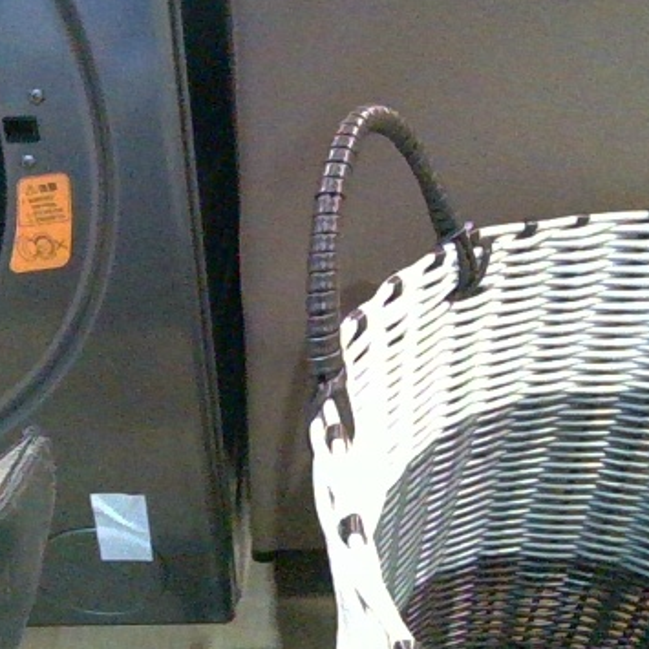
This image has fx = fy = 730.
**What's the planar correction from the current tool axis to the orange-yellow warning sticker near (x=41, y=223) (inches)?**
5.8in left, 4.5in down

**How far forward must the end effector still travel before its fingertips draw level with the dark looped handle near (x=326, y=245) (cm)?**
14.2cm

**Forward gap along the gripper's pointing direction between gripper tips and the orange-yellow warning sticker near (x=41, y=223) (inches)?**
12.2in

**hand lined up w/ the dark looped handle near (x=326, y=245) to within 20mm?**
no

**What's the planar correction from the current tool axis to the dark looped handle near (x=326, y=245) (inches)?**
0.3in right, 1.7in down

